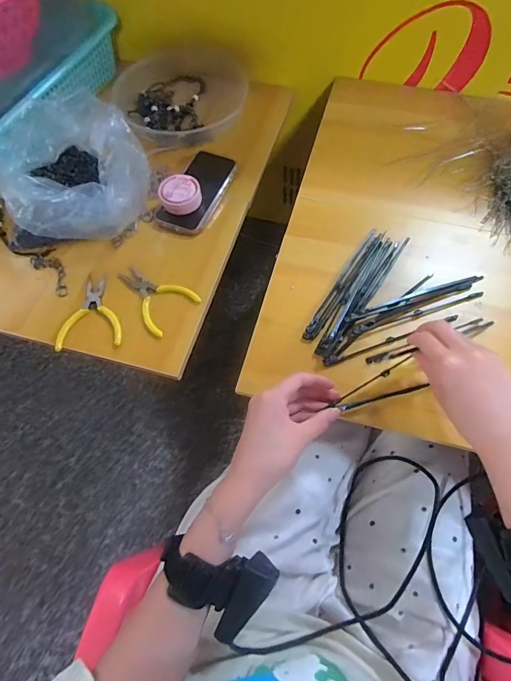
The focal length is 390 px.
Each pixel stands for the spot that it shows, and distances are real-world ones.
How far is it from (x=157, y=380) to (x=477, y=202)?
803 millimetres

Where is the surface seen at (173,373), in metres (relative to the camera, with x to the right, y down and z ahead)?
(-0.101, 0.039, 0.497)

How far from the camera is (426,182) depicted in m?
0.54

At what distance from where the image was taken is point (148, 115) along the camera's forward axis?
0.67 m

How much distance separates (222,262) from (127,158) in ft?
0.62

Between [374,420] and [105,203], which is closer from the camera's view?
[374,420]

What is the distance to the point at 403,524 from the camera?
44.8cm

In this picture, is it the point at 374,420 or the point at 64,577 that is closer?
the point at 374,420

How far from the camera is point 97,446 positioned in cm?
96.1

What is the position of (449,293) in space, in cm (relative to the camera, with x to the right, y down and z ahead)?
(24.4, -6.0, 46.6)

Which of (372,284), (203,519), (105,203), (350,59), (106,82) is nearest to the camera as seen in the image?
(203,519)

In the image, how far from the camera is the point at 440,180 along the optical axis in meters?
0.54

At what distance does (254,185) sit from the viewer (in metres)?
0.61

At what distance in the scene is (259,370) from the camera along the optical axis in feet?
1.48

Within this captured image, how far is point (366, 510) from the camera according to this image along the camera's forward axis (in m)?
0.48

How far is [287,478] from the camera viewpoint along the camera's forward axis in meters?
0.46

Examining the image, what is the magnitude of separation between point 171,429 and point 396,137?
2.559 feet

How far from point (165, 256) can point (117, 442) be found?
0.56 m

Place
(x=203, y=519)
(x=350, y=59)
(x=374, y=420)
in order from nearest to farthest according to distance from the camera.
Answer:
(x=203, y=519)
(x=374, y=420)
(x=350, y=59)

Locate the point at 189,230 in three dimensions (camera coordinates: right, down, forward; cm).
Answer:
(-9.7, -16.6, 58.0)

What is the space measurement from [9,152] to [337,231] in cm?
45.7

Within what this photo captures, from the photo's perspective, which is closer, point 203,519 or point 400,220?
point 203,519

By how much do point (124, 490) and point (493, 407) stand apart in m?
0.82
